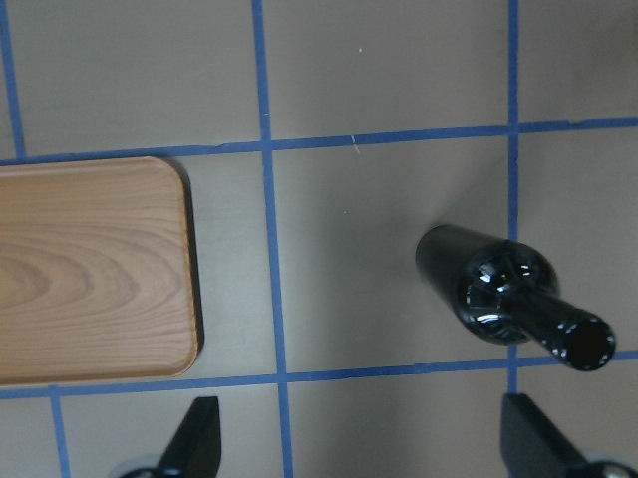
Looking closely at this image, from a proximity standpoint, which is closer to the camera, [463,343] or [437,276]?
[437,276]

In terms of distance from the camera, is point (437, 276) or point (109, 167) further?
point (109, 167)

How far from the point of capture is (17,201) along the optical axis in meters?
0.457

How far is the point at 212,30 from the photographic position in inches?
17.23

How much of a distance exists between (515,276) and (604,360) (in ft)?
0.268

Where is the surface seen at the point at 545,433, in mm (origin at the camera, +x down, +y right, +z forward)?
(51, 58, 120)

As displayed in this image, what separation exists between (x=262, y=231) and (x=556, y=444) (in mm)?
373

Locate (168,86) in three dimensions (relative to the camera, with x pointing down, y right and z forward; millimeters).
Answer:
(-147, -149, 445)

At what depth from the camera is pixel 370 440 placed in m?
0.494

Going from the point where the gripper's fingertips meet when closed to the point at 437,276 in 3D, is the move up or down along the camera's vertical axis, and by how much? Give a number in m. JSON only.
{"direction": "up", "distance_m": 0.028}

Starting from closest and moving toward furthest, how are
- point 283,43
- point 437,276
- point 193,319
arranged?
point 437,276 → point 283,43 → point 193,319

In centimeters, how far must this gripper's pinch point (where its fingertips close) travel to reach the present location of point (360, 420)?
35.8

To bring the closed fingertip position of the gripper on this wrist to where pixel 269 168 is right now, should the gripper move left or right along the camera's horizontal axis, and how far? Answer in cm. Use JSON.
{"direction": "left", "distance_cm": 6.5}

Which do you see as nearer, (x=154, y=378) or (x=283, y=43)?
(x=283, y=43)

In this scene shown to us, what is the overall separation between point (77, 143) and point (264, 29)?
0.703 feet

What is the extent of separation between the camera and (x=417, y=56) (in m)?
0.441

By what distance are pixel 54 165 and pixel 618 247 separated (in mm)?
570

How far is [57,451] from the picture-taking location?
495mm

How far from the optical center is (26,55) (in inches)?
17.33

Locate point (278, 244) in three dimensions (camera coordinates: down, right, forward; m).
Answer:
(0.006, -0.045, 0.465)

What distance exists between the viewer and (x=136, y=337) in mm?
476

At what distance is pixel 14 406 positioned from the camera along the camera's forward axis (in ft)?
1.599

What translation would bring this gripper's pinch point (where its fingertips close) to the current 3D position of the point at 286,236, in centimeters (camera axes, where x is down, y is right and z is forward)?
(-6.0, -4.9, 30.4)

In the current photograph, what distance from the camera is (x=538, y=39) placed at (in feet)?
1.441

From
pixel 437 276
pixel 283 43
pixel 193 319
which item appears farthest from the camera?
pixel 193 319

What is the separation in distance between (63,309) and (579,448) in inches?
22.26

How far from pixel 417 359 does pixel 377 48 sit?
0.315m
